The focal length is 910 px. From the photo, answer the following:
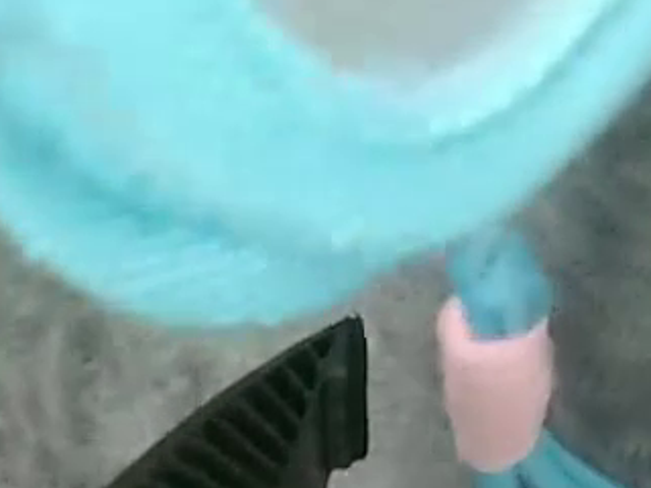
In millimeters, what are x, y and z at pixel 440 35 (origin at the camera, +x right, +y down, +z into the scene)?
(19, -35, 152)

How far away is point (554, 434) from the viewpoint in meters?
0.16

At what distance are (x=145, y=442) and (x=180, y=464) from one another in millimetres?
61

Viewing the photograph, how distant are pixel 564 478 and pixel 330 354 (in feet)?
0.18

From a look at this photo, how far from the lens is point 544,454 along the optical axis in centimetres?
15.4

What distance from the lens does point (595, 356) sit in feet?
0.52

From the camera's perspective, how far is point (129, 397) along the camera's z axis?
0.16 meters

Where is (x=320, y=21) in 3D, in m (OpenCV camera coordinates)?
(-0.001, -0.037, 0.152)

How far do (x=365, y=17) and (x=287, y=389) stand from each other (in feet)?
0.22

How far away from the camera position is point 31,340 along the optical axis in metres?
0.16

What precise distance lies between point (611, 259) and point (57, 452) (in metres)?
0.10

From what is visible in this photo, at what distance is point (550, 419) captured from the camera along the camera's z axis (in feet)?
0.52

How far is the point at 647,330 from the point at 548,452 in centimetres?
2.8

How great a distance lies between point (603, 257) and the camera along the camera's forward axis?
6.17 inches

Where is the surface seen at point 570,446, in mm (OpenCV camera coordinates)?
(43, 35, 157)

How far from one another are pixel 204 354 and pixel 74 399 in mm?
22

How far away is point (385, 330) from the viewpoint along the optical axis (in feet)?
0.52

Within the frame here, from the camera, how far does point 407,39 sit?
0.15 meters
